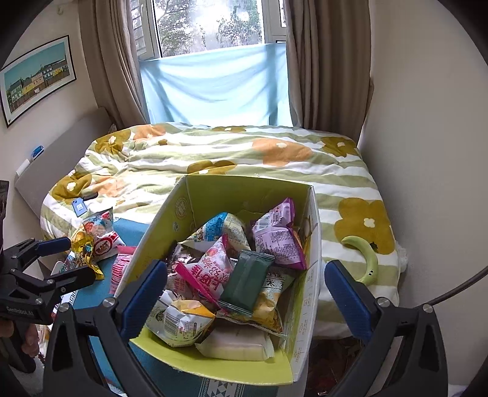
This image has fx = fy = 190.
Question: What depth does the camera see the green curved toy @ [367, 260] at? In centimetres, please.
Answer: about 48.7 cm

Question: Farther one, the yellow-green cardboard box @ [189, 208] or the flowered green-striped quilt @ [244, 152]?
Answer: the flowered green-striped quilt

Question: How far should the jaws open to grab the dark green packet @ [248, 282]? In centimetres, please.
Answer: about 4.8 cm

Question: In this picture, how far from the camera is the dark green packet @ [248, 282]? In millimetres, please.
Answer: about 242 mm

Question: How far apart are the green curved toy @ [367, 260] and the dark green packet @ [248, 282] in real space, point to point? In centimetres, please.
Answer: about 46.5 cm

